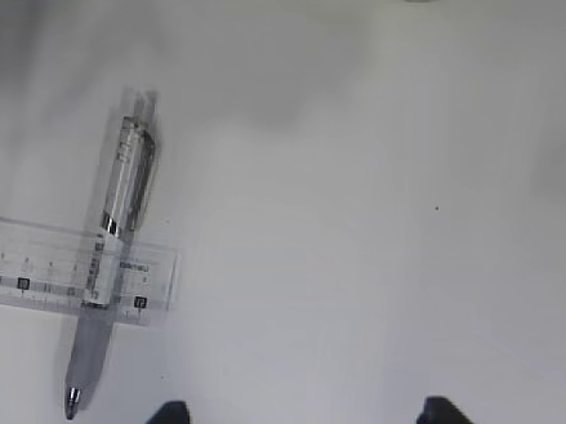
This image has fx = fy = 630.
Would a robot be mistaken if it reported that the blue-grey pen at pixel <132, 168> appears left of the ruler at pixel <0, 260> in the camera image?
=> yes
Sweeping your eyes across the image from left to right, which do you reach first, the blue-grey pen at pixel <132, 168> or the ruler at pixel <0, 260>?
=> the ruler
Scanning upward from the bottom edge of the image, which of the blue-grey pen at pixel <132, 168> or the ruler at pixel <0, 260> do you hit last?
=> the blue-grey pen
